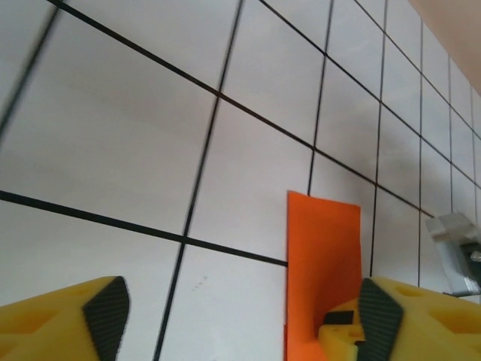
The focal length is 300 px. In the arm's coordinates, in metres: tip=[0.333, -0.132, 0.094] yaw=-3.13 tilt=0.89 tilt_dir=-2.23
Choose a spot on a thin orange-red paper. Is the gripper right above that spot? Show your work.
Thin orange-red paper: at (325, 277)
Spot straight below the gripper: (146, 269)
Error right in the picture ≈ 0.150 m
Error up in the picture ≈ -0.015 m
Picture right, in the arm's axes = (cos(yaw), sin(yaw)) = (cos(-3.13), sin(-3.13)) = (-1.000, -0.012)
Picture up, in the arm's axes = (-sin(yaw), cos(yaw)) = (0.012, -1.000)
Move = error right × picture right + error up × picture up = 0.150 × (-1.000, -0.012) + (-0.015) × (0.012, -1.000) = (-0.150, 0.013) m
New position = tip + move = (0.333, -0.132) + (-0.150, 0.013) = (0.183, -0.119) m
Distance to move = √((-0.150)² + 0.013²) = 0.151 m
Lined up (within 0.02 m)? 0.151 ≥ 0.02, so no
